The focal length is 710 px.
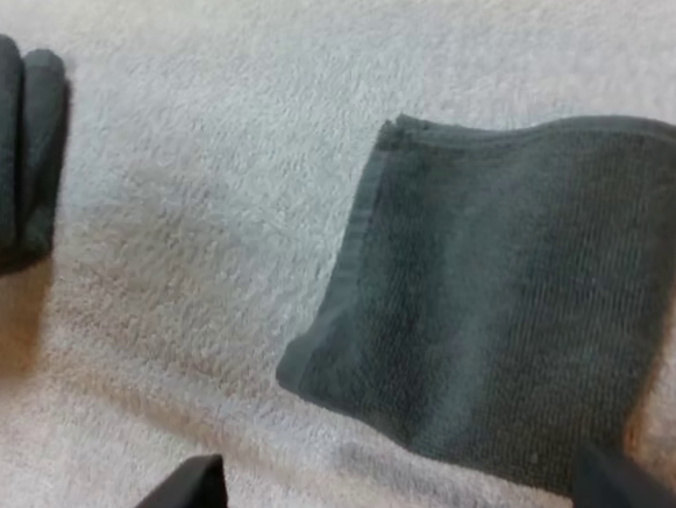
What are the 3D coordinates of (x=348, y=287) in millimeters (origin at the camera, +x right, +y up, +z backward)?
(5, -16, -344)

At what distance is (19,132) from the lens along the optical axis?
458 mm

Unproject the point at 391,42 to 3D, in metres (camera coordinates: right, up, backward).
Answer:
(0.028, 0.111, -0.376)

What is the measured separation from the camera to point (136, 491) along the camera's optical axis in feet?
1.230

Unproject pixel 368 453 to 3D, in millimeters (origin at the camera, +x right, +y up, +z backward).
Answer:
(14, -91, -320)

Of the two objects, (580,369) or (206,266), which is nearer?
(580,369)

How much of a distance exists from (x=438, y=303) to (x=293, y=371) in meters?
0.075

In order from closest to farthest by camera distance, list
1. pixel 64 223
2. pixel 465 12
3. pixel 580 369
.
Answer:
pixel 580 369 → pixel 465 12 → pixel 64 223

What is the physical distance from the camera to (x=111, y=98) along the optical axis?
468 millimetres

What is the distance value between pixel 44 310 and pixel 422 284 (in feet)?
0.813

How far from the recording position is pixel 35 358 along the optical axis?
1.428 feet

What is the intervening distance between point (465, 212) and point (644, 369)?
103 millimetres

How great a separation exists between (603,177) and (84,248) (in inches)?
11.98

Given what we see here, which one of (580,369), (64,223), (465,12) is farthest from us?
(64,223)

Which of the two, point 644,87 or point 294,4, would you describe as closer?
point 644,87

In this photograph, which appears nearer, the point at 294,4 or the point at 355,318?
the point at 355,318

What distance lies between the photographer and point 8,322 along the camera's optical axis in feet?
1.491

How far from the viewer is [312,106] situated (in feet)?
1.276

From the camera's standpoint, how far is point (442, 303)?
0.321 metres

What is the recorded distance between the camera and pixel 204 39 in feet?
1.453

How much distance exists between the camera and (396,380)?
312mm

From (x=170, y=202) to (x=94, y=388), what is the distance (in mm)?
114

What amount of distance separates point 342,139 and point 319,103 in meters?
0.028
